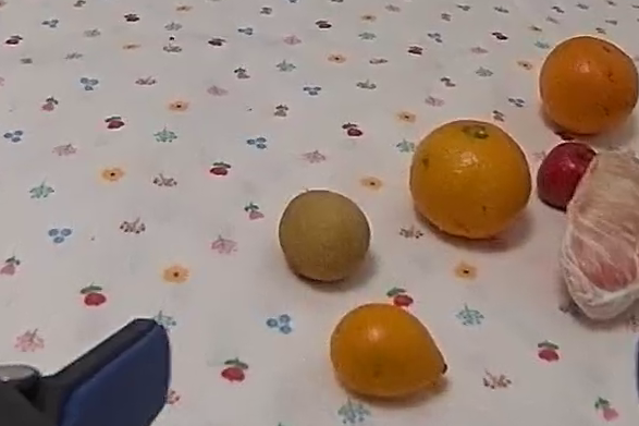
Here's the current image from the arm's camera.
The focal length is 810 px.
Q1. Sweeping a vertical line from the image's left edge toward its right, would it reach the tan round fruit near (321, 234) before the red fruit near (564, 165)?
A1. yes

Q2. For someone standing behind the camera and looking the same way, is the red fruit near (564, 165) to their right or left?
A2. right

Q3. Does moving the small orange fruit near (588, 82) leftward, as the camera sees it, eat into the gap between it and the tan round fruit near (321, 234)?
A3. yes

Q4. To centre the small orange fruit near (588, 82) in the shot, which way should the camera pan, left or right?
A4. right

